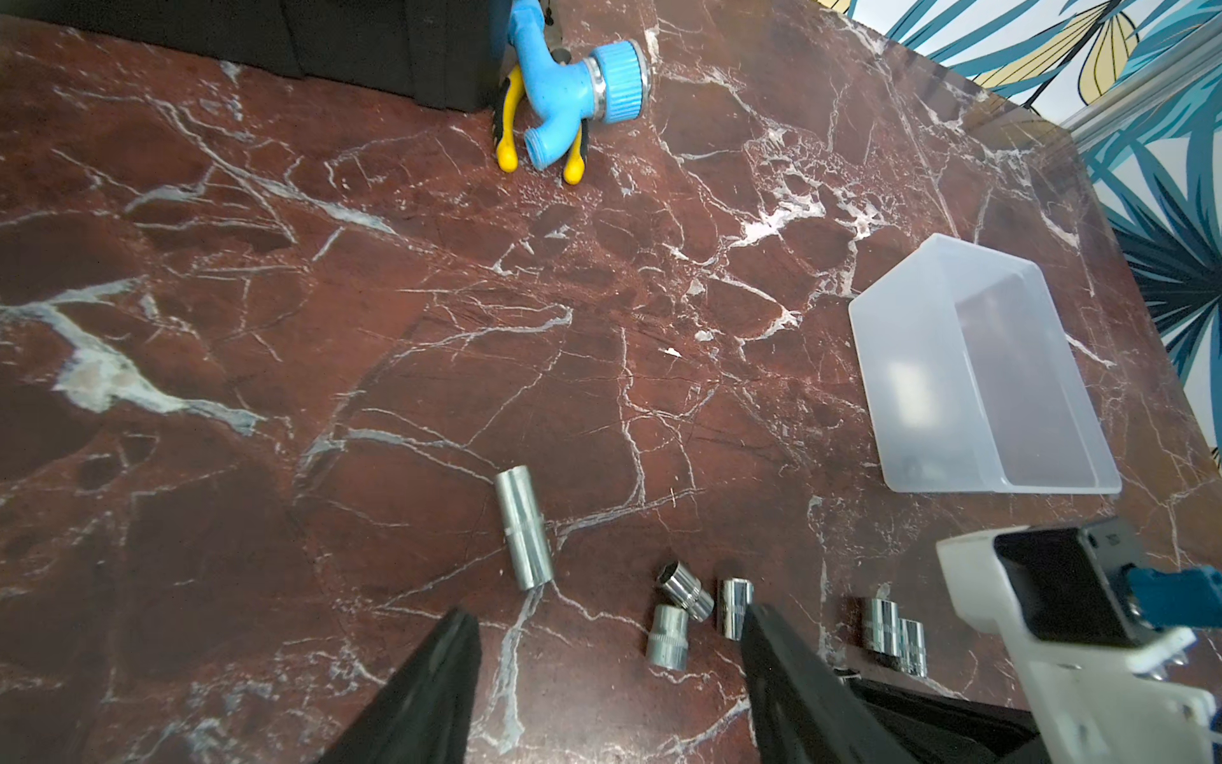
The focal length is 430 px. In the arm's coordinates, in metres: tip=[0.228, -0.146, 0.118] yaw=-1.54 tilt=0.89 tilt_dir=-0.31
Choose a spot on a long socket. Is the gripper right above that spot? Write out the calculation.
Long socket: pixel (524, 530)
Spot straight below the gripper: (522, 589)
Error right in the image ≈ -0.001 m
Error up in the image ≈ 0.022 m
Image right, in the arm's axes = (cos(yaw), sin(yaw)) = (cos(-1.54), sin(-1.54)) = (0.031, -1.000)
Image up, in the arm's axes = (-sin(yaw), cos(yaw)) = (1.000, 0.031)
Move = error right · image right + error up · image up = -0.001 · (0.031, -1.000) + 0.022 · (1.000, 0.031) = (0.022, 0.002) m
Goal = tip + move = (0.228, -0.146) + (0.022, 0.002) = (0.250, -0.144) m
Distance to move = √(0.022² + 0.002²) = 0.022 m
Lined up (within 0.02 m)? 0.022 ≥ 0.02, so no
